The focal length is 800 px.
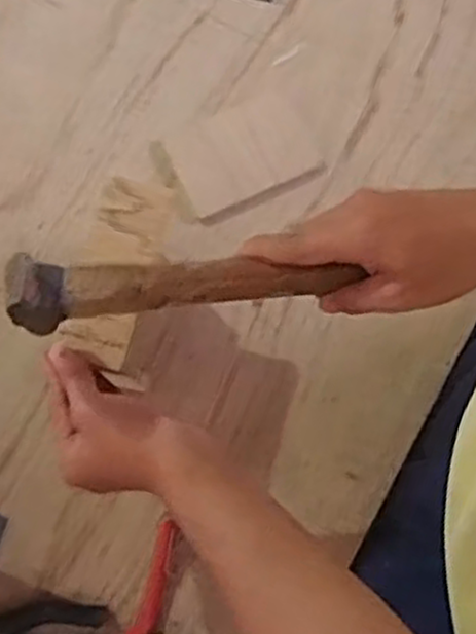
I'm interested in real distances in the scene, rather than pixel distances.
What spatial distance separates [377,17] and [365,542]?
0.46 metres

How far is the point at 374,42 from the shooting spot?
28.02 inches

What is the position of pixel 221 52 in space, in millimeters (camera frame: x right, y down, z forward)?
(-15, -241, 722)

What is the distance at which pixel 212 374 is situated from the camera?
67.2 centimetres

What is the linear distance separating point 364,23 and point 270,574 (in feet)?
1.67

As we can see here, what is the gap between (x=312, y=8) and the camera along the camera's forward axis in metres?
0.71

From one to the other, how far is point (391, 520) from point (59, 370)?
27.6cm

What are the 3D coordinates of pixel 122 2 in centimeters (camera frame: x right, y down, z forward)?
(-10.5, -28.9, 72.7)

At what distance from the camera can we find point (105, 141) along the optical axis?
0.71 m

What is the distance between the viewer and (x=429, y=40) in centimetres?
71.5

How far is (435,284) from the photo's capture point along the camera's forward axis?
43.8 cm

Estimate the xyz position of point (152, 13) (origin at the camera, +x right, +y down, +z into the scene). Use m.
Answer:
(-0.078, -0.279, 0.728)

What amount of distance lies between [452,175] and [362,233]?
293 millimetres

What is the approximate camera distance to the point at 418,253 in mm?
438

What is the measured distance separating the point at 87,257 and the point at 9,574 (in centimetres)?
26.9

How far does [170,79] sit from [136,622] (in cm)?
46.5

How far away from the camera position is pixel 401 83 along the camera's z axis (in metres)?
0.71

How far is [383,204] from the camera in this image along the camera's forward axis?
0.45 m
